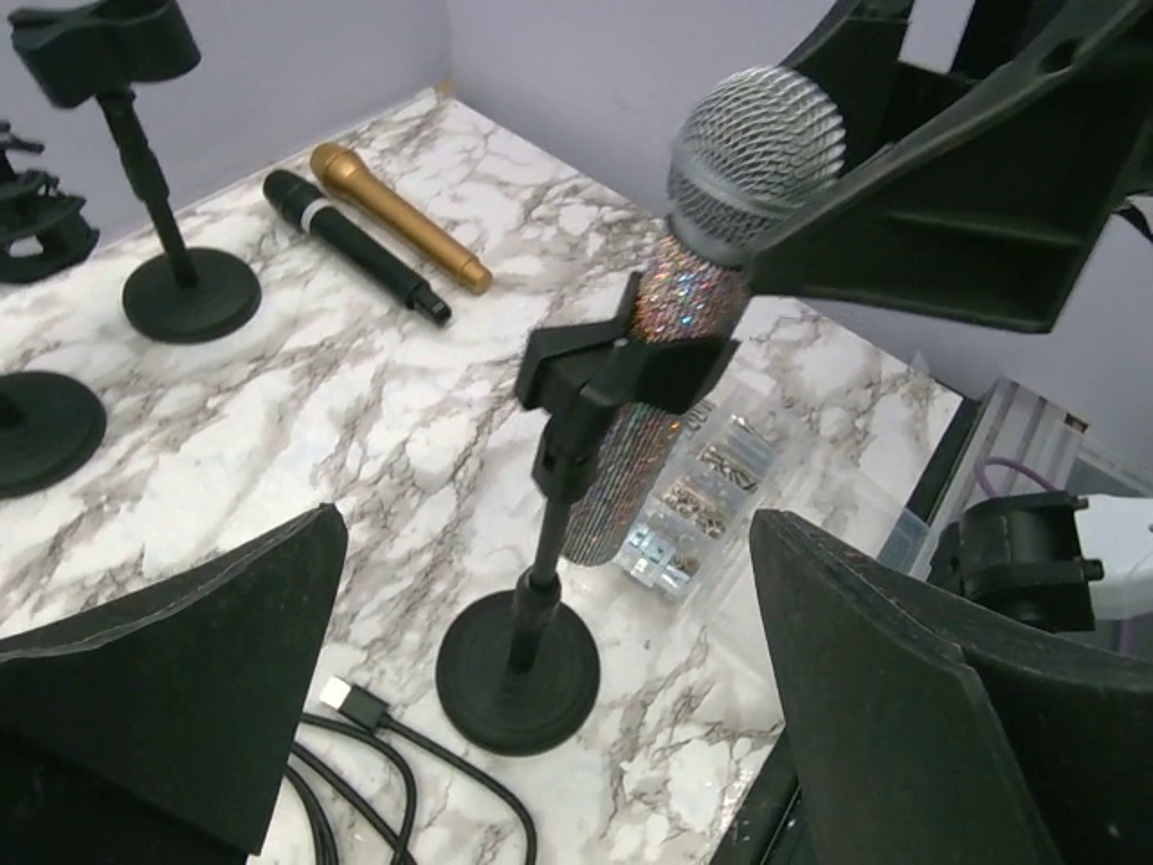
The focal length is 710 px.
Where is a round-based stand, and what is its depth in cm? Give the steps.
Position in the image: (514, 712)
Edges: (440, 656), (595, 695)
Size in the image = sqrt((595 - 440)^2 + (695 - 656)^2) = 160 px
Real size ≈ 10.7 cm
Depth = focal length * real size / size in the image = 710 * 10.7 / 160 = 47.5 cm
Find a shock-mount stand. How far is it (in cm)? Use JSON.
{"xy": [517, 662], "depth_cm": 44.9}
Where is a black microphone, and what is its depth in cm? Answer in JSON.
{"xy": [290, 193], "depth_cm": 66.7}
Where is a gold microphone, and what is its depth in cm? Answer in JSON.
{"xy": [337, 166], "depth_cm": 69.7}
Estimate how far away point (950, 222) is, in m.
0.18
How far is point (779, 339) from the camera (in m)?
0.70
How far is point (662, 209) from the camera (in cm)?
82.7
